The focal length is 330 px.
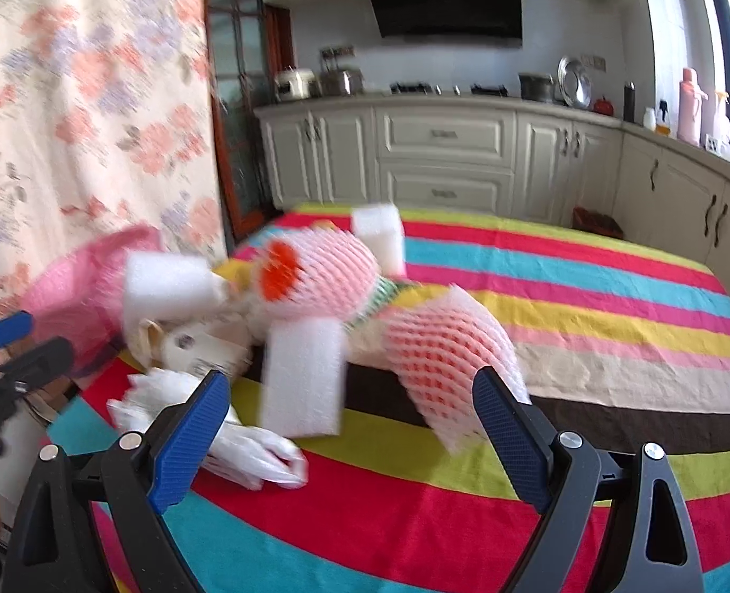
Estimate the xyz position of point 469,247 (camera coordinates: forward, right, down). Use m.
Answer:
(0.426, 0.143, -0.066)

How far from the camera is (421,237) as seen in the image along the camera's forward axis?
46.0 centimetres

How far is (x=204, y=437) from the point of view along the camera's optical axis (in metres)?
0.088

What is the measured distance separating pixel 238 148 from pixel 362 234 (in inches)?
81.80

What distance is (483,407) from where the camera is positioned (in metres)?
0.103

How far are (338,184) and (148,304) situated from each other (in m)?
1.796

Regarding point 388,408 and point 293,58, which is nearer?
point 388,408

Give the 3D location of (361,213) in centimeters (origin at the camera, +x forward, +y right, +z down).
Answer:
(36.5, -0.4, -9.4)

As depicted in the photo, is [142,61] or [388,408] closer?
[388,408]

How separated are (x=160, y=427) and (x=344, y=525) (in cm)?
14.3

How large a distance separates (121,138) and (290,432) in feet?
2.055

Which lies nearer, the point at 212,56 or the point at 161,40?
the point at 161,40

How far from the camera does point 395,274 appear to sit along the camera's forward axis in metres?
0.369

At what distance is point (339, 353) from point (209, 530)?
0.514ft

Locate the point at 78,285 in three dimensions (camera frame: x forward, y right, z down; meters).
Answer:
(0.391, -0.480, -0.014)

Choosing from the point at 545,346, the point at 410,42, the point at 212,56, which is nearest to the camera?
the point at 545,346

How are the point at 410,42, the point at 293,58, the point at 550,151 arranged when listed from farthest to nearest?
1. the point at 293,58
2. the point at 410,42
3. the point at 550,151

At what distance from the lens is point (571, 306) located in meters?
0.308

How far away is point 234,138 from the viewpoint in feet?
6.257

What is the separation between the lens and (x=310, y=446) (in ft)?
0.692

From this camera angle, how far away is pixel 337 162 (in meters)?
1.805

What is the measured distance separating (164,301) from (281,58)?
8.236ft

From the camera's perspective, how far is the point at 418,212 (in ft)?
1.750
